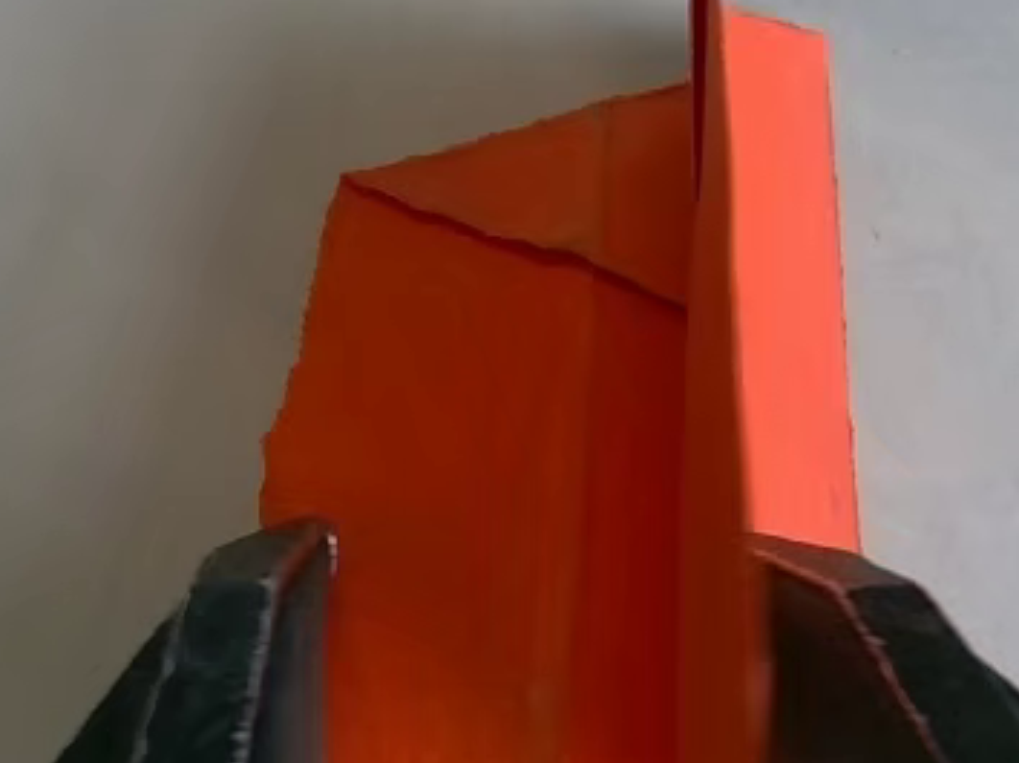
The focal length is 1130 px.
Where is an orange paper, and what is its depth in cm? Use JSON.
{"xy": [565, 381], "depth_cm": 11.5}
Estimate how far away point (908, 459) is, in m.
0.158
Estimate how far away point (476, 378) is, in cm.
11.7
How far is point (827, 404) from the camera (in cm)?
13.0
